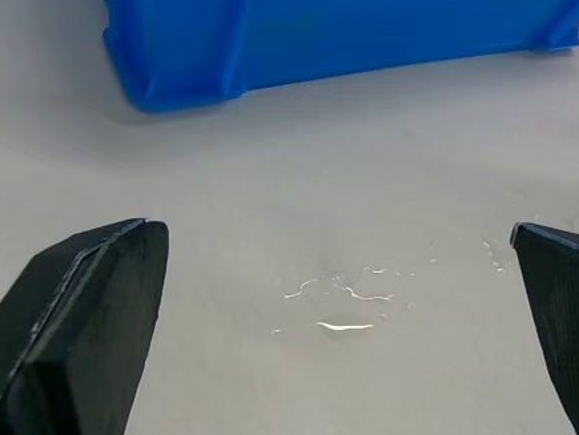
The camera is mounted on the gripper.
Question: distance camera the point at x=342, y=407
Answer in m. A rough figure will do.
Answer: Estimated at 0.17 m.

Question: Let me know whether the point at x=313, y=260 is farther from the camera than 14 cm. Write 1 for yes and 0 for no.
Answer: 1

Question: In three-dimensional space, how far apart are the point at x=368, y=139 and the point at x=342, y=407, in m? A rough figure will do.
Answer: Close to 0.12 m.

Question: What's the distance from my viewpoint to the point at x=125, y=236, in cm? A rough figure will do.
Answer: I'd say 8 cm.

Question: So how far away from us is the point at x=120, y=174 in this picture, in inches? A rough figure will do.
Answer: The point at x=120, y=174 sits about 8 in away.

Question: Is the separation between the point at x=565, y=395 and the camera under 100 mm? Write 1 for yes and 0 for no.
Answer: 1

